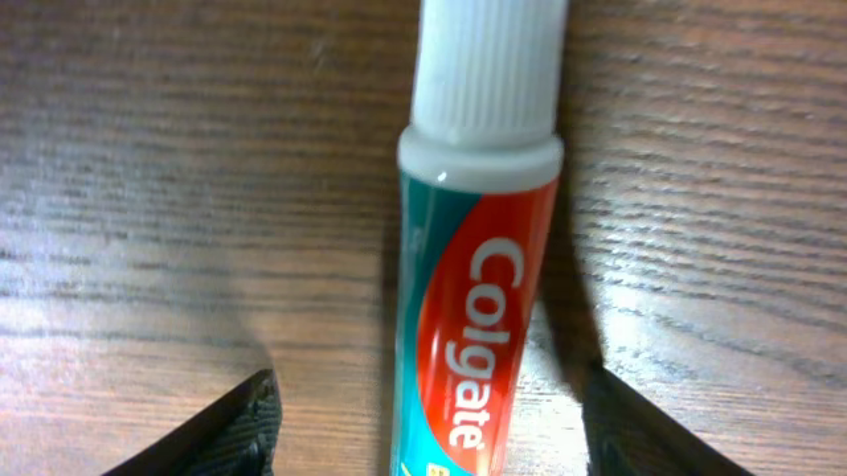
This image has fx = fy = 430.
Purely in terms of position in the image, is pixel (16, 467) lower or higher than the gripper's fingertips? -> lower
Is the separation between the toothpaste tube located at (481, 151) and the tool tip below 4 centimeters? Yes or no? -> no
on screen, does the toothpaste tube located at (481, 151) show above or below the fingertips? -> above
